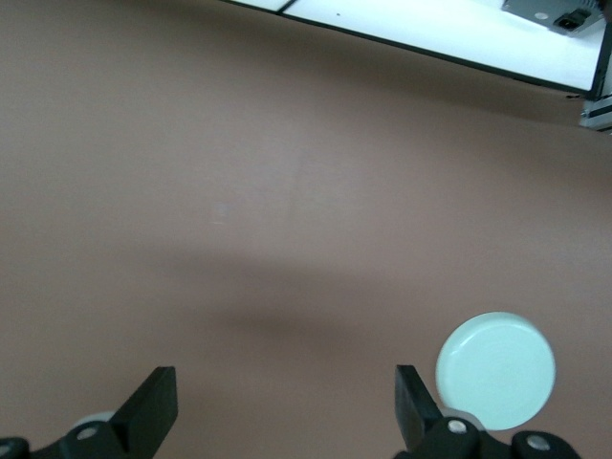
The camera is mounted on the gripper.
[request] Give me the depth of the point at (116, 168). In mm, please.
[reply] Somewhere near 503mm.
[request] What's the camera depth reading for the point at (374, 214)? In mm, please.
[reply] Maybe 532mm.
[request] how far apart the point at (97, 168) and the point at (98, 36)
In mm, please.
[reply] They're about 176mm apart.
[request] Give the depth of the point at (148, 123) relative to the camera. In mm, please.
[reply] Somewhere near 503mm.
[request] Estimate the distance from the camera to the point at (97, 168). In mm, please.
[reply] The depth is 501mm.
